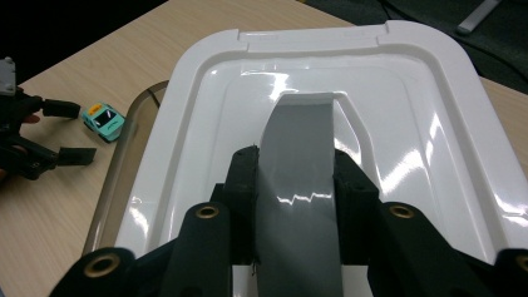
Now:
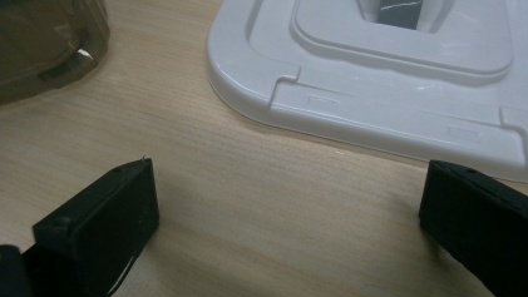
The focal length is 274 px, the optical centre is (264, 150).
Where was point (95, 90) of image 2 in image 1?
out of view
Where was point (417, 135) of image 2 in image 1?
out of view
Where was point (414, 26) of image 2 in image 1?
out of view
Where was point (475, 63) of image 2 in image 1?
out of view
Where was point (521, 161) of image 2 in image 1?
out of view
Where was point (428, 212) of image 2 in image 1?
on the gripper
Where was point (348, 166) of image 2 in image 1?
out of view
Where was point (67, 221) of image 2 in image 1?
on the gripper
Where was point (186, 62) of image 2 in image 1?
out of view
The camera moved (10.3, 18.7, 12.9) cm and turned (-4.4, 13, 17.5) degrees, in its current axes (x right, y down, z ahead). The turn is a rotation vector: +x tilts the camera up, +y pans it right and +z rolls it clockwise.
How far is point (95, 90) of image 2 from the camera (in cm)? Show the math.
Same point in image 1: out of view, so can't triangulate
Depth: about 12.4 cm
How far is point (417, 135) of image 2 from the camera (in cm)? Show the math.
Same point in image 1: out of view, so can't triangulate
Depth: about 10.0 cm
